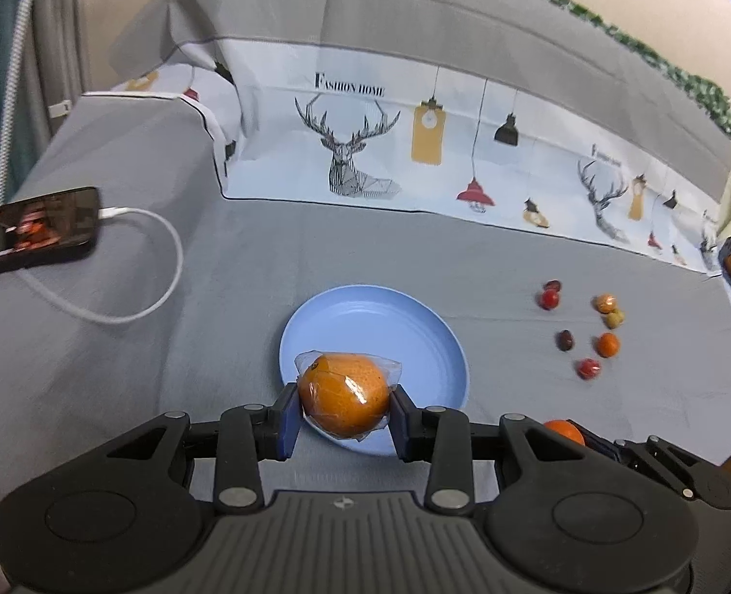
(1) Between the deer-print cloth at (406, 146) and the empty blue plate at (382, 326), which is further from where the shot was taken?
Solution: deer-print cloth
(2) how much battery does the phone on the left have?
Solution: can't tell from the photo
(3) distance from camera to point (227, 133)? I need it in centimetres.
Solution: 49.2
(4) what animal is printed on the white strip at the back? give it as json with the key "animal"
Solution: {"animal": "deer"}
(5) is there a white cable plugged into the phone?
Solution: yes, there is
